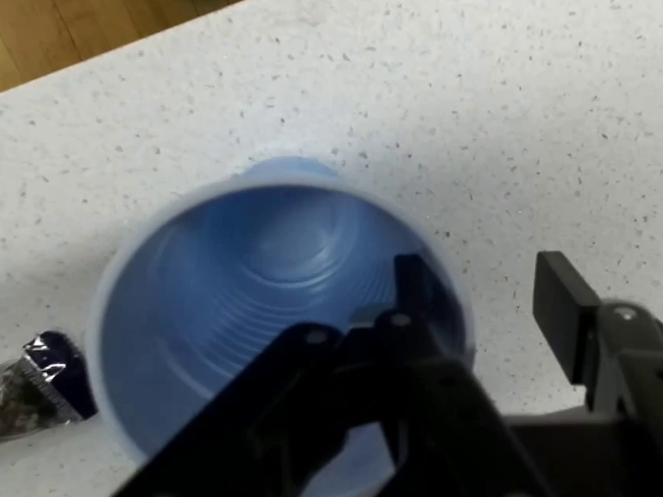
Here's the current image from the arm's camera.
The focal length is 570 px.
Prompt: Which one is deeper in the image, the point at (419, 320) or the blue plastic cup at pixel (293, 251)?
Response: The blue plastic cup at pixel (293, 251)

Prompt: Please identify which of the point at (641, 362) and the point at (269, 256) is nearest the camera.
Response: The point at (641, 362)

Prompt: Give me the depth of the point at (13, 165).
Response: Approximately 25.4 centimetres

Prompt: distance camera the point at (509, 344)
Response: Approximately 27.0 centimetres

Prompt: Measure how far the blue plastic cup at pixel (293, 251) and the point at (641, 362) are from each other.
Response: Approximately 16.7 centimetres

